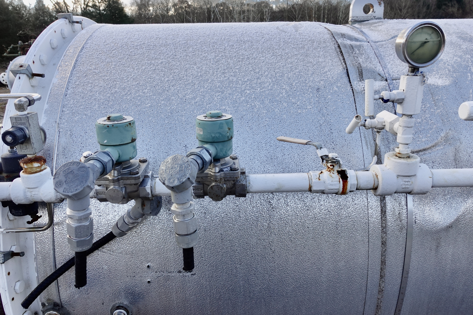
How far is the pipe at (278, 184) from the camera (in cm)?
56.5
